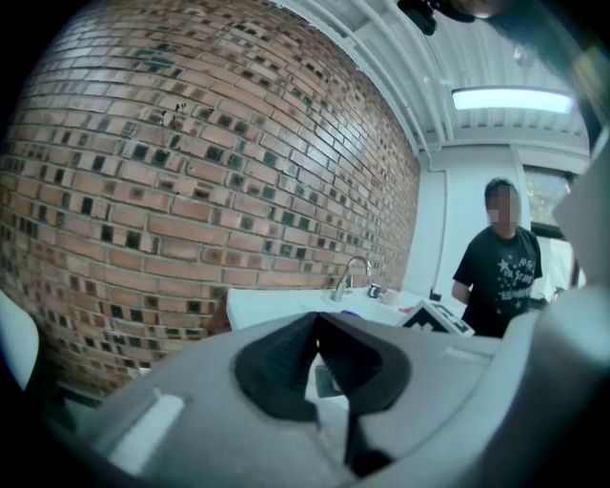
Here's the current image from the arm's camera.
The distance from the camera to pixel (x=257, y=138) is 40.8 centimetres.
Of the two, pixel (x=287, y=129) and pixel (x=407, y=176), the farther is pixel (x=407, y=176).
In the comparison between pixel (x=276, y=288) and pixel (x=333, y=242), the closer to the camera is pixel (x=276, y=288).
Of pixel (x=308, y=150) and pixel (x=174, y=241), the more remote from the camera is pixel (x=308, y=150).
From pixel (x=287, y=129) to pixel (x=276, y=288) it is 62.0 centimetres.
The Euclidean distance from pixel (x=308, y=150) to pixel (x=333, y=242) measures 42.8 centimetres.
